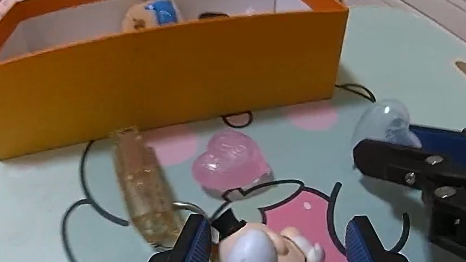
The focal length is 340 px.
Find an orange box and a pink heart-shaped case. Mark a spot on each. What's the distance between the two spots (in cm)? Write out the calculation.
Orange box: pixel (158, 79), depth ~ 17.6 cm
Pink heart-shaped case: pixel (228, 160), depth ~ 16.8 cm
Offset across the image ~ 6.0 cm
Depth offset = 17.6 - 16.8 = 0.8 cm
Total distance = sqrt(offset across the image**2 + depth offset**2) = sqrt(6.0**2 + 0.8**2) = 6.1 cm
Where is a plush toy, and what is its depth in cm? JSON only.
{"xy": [152, 14], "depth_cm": 23.9}
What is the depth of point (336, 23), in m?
0.193
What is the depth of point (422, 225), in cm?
15.8
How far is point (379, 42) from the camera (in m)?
0.314
